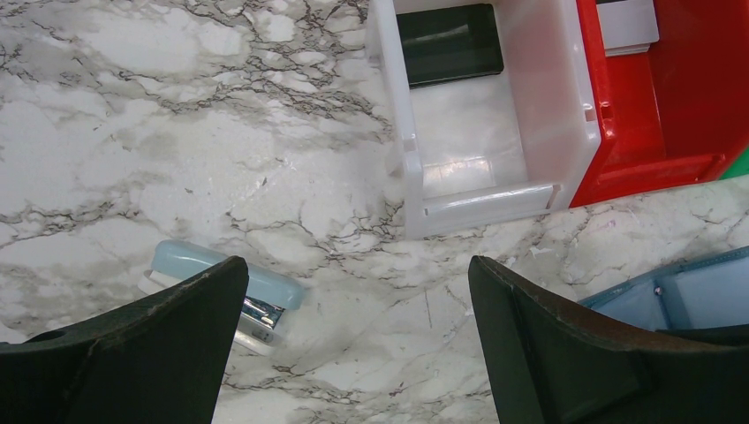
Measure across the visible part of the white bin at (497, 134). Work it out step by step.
Physical size ≈ 12.0 cm
Opposite edges: (394, 119), (590, 83)
Apparent size = √((590 − 394)² + (119 − 83)²) = 199 px
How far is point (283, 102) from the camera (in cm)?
28.8
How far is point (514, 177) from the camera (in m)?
0.30
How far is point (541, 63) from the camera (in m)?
0.26
